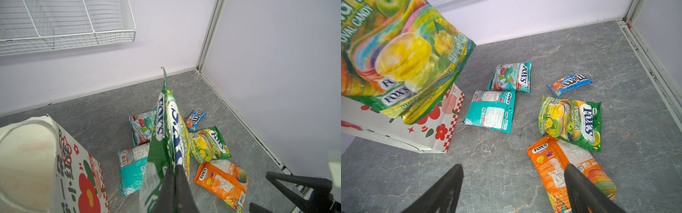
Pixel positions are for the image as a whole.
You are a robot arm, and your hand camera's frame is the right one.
1. How far in the gripper's pointing direction does the teal packet at (x=490, y=114) lie beyond the fingertips? A rough figure will do.
26 cm.
2. The teal packet at (x=490, y=114): left or right of the hand?
Left.
